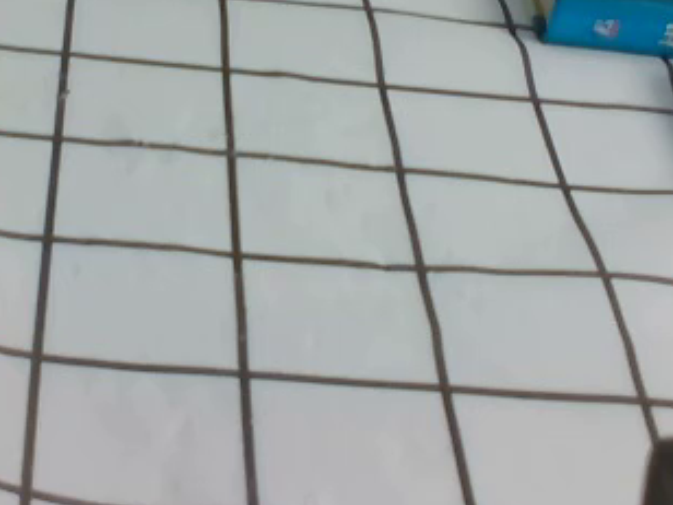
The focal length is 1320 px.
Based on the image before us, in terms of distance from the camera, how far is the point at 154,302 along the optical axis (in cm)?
31.6

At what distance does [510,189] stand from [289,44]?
82 mm

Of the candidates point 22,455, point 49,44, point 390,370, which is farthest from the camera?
point 49,44

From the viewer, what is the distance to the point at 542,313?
0.34 m

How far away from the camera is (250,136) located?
36.8 centimetres

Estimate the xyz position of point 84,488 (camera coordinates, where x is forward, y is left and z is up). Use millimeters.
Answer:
(275, 52, -49)

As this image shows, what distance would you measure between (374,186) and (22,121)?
0.320ft

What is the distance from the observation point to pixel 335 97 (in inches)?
15.33

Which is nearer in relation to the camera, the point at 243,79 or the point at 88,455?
the point at 88,455

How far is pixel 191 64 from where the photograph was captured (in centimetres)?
38.6

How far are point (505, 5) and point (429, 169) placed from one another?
0.09m

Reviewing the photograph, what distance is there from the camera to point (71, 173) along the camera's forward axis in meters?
0.34

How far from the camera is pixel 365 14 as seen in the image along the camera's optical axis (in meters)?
0.42

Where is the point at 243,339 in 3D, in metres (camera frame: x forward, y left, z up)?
(0.315, 0.022, -0.021)

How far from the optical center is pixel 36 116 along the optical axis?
35.4 centimetres

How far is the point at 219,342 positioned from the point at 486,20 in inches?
6.81

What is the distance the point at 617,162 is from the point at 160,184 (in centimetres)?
13.6

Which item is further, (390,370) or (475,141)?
(475,141)

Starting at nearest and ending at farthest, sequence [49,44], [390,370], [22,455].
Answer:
[22,455] → [390,370] → [49,44]

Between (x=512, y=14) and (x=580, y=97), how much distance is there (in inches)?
1.72

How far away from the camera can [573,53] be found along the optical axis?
0.43 metres

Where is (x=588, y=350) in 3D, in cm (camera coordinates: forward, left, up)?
(33.8, -6.2, -2.4)

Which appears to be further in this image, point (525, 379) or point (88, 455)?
point (525, 379)
